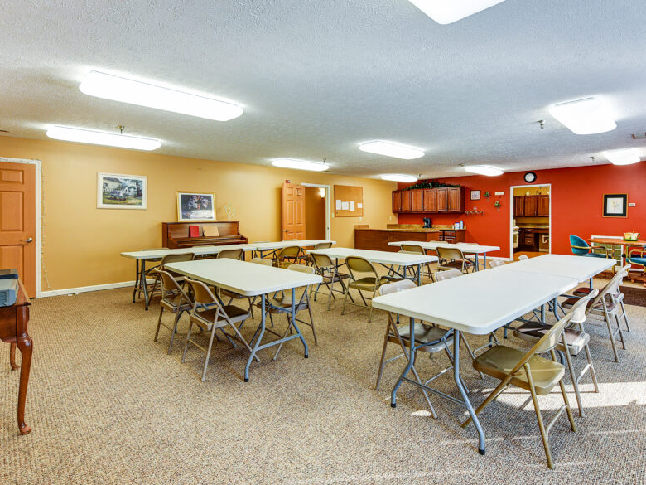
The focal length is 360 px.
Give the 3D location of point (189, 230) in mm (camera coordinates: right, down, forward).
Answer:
(-2560, -228, 6918)

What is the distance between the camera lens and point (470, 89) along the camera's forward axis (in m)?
3.32

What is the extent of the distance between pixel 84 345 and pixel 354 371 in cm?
268

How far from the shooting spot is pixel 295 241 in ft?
23.6

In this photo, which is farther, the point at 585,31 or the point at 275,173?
the point at 275,173

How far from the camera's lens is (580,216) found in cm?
837

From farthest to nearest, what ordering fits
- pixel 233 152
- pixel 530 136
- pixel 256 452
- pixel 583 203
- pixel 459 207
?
pixel 459 207, pixel 583 203, pixel 233 152, pixel 530 136, pixel 256 452

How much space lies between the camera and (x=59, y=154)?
572 cm

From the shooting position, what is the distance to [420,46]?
246 centimetres

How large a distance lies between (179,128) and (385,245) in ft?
21.4

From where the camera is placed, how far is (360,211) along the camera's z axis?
35.2ft

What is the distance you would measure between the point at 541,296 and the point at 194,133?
4627 mm

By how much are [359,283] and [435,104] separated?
225 cm

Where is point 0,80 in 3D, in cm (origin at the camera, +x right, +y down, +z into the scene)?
(-276, -139, 312)

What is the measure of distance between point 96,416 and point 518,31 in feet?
12.0

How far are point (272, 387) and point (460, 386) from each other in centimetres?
135

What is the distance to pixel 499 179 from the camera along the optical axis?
9623 mm

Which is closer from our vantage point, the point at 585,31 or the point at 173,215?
the point at 585,31

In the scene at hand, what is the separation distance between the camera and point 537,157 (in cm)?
706

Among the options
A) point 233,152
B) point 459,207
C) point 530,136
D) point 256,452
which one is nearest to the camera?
point 256,452

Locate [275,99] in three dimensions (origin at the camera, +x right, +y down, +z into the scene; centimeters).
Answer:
(-48, -144, 360)

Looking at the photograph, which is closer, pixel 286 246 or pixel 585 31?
pixel 585 31

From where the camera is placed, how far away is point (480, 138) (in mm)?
5392
